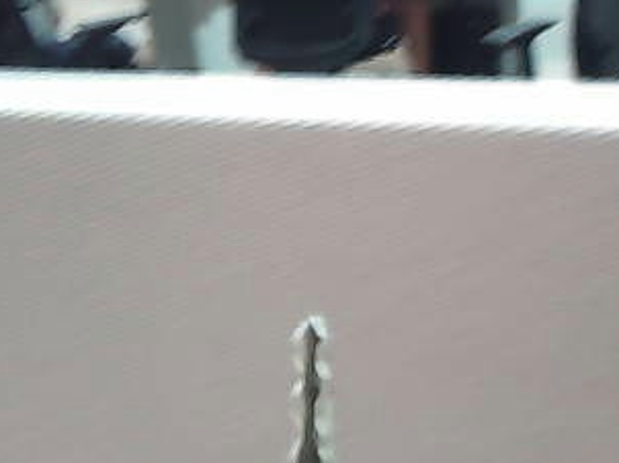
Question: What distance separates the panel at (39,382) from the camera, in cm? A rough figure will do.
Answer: 20 cm.

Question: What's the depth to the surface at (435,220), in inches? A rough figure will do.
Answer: 6 in.

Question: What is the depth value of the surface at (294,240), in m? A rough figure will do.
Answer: 0.16 m.

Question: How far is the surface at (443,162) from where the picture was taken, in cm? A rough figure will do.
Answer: 15 cm.

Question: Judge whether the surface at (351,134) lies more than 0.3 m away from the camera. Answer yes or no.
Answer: No.

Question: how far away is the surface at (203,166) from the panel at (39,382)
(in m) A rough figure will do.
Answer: 0.06 m.

